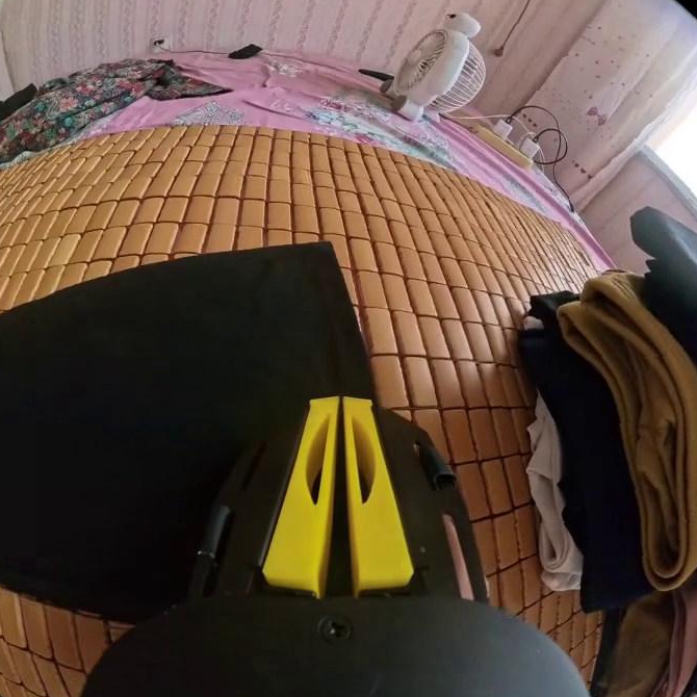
Operator: How far is the spot at <216, 349> from me, looking through this camera?
Robot: 15.5 cm
Operator: What's the distance to the spot at <415, 158> from the camera position?
Robot: 39.2 cm
Operator: Judging by depth only, is the spot at <291, 345> nearer to the viewer than the spot at <501, 184>?
Robot: yes
Operator: At what distance from the camera does the spot at <276, 416> appear?
Robot: 14.7 cm
Operator: When you look at this picture and think about how far things are from the camera, which would you say is nearer, the spot at <312, 648> or the spot at <164, 527>?
Robot: the spot at <312, 648>
